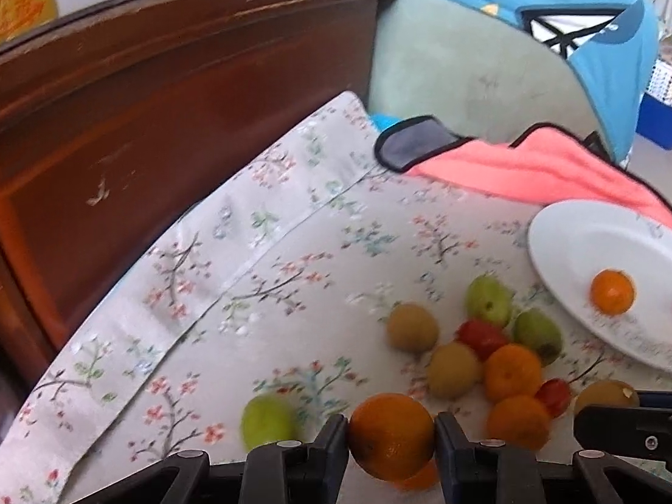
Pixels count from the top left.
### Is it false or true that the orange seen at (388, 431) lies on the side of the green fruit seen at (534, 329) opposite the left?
false

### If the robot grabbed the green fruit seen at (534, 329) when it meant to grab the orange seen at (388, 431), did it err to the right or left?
right

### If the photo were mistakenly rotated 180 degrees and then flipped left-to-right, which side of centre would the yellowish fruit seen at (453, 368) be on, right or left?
right

